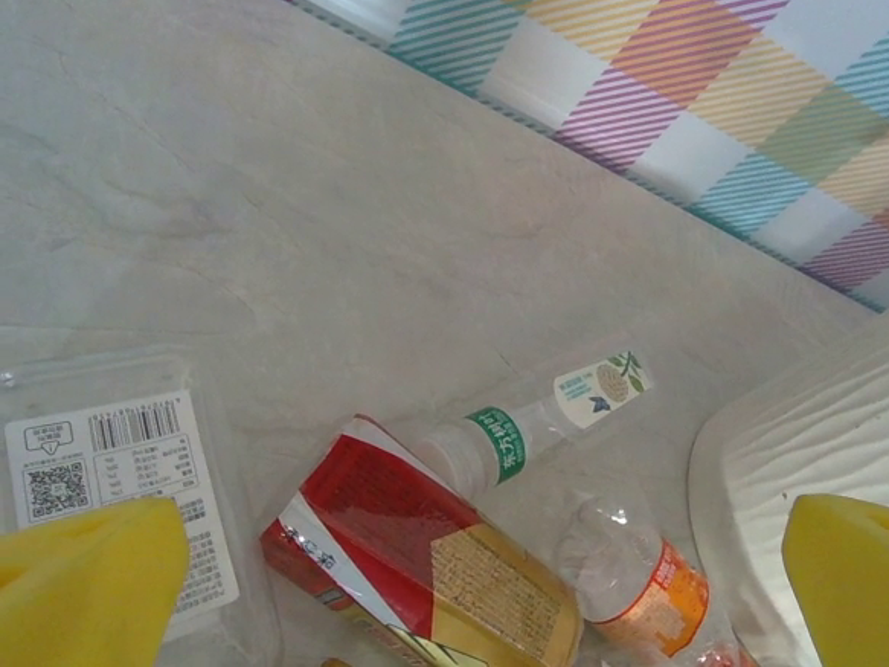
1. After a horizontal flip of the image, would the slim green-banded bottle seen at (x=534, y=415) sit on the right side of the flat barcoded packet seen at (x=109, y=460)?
no
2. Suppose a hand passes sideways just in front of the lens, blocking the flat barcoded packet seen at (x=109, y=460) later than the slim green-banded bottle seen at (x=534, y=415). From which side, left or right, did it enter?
right
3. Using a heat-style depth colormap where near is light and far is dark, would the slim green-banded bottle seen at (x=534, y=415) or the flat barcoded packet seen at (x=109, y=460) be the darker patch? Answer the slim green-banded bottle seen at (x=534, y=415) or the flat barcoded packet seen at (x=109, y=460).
the slim green-banded bottle
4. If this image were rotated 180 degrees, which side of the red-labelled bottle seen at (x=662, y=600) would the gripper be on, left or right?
right
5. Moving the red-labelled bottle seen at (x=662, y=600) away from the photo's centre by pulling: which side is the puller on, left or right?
right
